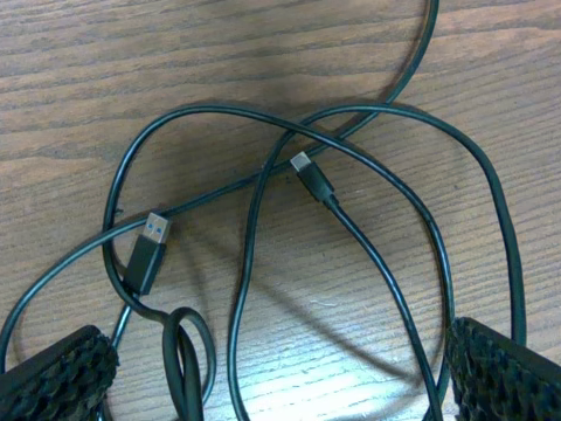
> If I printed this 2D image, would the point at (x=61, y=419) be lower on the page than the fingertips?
Yes.
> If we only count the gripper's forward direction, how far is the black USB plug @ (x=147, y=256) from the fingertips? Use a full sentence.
For the fingertips to be even with the black USB plug @ (x=147, y=256), the arm must advance 0.083 m.
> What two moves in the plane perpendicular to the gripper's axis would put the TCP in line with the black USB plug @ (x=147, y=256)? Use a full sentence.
To center the black USB plug @ (x=147, y=256) on the tool axis, the gripper moves 0.061 m left and 0.027 m down.
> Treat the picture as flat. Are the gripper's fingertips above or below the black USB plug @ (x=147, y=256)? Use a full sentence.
In the picture, the gripper's fingertips are below the black USB plug @ (x=147, y=256).
